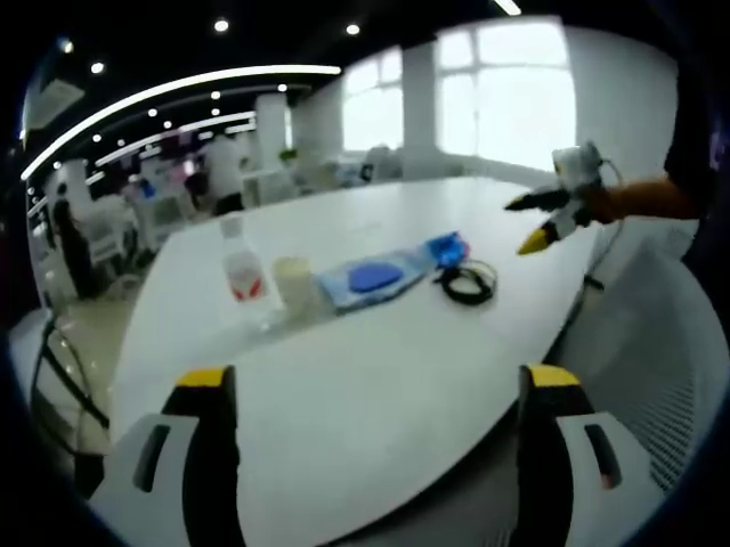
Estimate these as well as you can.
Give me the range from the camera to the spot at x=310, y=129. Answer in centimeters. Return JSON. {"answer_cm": 501.1}
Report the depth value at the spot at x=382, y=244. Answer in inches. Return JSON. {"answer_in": 24.3}
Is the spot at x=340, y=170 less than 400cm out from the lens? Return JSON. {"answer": true}
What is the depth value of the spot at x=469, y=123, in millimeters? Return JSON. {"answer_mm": 2308}
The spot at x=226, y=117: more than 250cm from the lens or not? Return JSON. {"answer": true}
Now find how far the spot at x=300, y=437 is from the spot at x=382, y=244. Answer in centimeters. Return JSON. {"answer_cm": 49.2}
